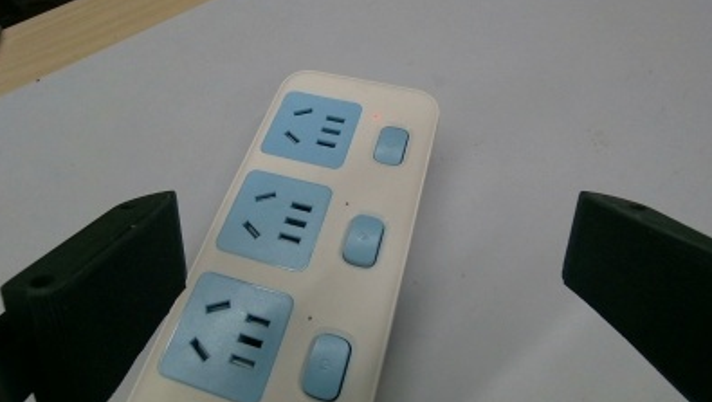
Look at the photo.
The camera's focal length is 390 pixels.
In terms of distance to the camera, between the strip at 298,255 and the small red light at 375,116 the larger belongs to the small red light.
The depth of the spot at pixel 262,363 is 4.6 inches.
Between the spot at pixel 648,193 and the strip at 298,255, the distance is 6.1 inches.
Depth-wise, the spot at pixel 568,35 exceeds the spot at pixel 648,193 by 1.9 inches.
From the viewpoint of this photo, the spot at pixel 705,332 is 2.6 inches away.
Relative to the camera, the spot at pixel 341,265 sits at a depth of 5.2 inches.
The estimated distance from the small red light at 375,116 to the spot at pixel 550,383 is 4.7 inches.
